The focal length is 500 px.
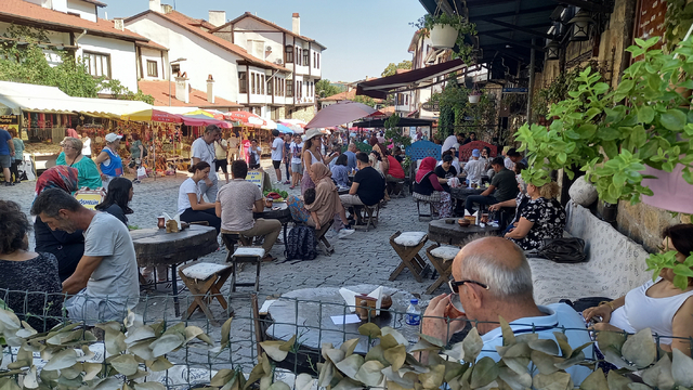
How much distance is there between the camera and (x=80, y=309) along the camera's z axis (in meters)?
3.84

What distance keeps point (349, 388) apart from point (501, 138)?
623 inches

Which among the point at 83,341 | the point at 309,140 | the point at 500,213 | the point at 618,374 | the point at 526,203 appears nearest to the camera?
the point at 618,374

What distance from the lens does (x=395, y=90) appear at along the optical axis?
15602 millimetres

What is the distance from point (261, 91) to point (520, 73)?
97.7 ft

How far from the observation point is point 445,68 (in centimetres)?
1405

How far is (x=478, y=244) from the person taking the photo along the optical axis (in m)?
2.27

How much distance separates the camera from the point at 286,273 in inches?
278

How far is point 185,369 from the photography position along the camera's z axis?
2.53m

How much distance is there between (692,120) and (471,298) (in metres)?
1.14

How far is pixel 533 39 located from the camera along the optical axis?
11.3 meters

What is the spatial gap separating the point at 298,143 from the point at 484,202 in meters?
13.5

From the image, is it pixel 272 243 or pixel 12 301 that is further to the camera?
pixel 272 243

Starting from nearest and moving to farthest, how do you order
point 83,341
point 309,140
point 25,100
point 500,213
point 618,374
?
point 618,374, point 83,341, point 500,213, point 309,140, point 25,100

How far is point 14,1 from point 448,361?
89.4ft

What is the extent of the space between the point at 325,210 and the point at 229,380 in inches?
244

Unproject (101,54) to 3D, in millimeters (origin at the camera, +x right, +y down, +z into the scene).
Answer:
(-12273, -7017, 25250)

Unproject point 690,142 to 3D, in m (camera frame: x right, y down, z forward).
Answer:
(0.89, -0.14, 1.30)

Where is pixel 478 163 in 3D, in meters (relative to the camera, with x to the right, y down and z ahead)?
(3.00, -0.73, 11.50)

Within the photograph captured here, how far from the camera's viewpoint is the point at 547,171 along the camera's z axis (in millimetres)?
1608

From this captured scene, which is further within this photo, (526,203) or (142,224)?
(142,224)

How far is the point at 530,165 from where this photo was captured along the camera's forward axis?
1.56m

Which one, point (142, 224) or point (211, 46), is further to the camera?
point (211, 46)
